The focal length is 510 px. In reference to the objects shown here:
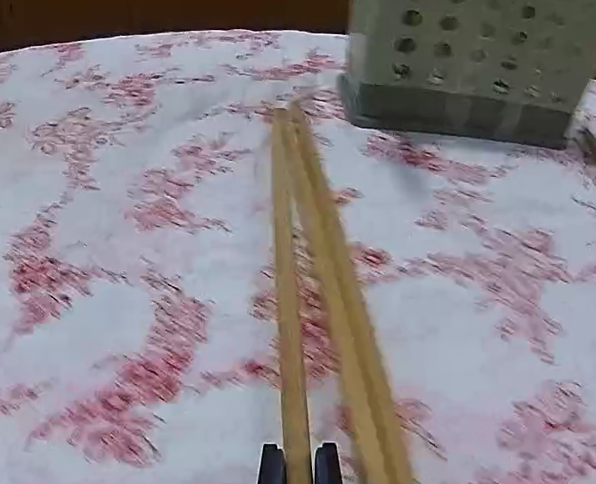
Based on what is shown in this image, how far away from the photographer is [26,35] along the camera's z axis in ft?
3.981

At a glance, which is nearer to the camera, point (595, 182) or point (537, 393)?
point (537, 393)

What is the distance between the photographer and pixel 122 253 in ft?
0.567

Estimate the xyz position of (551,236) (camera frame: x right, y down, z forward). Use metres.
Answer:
(0.107, -0.006, 0.201)

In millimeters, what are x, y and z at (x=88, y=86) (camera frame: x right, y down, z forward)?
(-117, -92, 268)

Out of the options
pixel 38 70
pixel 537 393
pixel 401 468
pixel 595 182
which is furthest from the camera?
pixel 38 70

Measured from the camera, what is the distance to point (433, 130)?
0.251m

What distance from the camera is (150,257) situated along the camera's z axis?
172 millimetres

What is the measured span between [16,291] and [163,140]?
3.90 inches

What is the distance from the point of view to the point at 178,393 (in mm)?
135

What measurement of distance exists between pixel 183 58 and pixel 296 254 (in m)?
0.179

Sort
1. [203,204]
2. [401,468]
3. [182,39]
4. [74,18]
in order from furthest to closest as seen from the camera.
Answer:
[74,18], [182,39], [203,204], [401,468]

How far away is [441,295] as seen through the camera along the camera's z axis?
169mm

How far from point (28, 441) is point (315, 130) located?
0.593 feet

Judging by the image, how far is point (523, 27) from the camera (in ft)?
0.693

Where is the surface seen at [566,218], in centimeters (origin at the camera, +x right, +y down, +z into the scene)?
(12.1, -1.5, 21.3)

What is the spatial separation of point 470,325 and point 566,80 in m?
0.157

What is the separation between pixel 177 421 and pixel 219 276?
0.054m

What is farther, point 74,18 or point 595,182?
point 74,18

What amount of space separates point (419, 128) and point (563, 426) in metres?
0.161

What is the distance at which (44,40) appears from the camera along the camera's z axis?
1232mm

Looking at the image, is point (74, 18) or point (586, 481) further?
point (74, 18)

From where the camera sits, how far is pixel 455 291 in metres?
0.171
